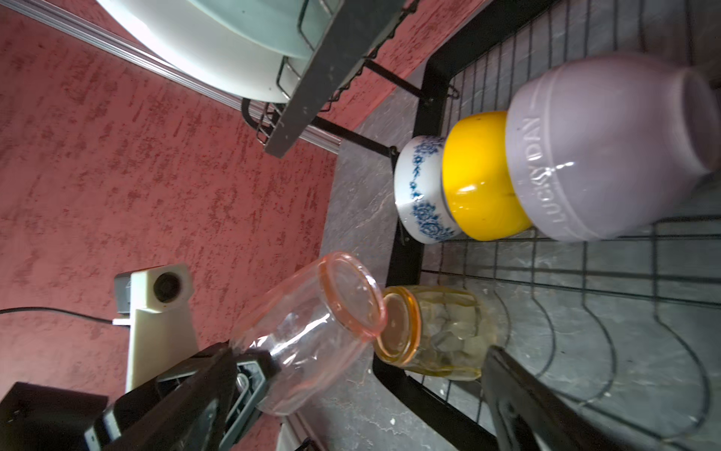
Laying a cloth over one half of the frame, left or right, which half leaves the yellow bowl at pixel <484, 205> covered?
right
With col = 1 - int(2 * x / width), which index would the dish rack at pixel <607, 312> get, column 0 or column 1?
column 0
